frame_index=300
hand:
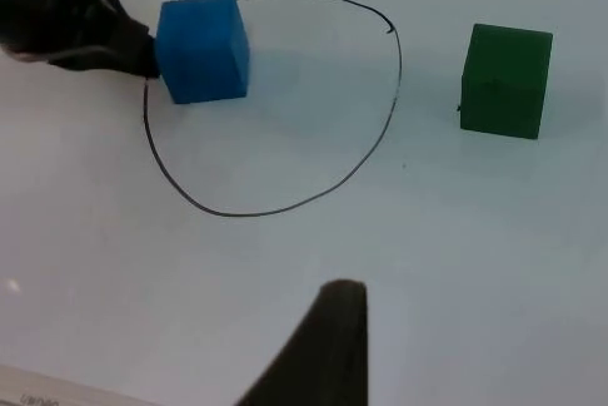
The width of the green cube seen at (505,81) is 5 cm.
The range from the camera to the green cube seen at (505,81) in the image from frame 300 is 44 cm.
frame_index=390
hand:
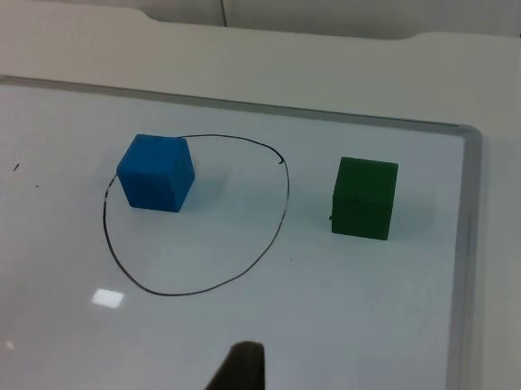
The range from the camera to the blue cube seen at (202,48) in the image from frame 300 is 48 cm.
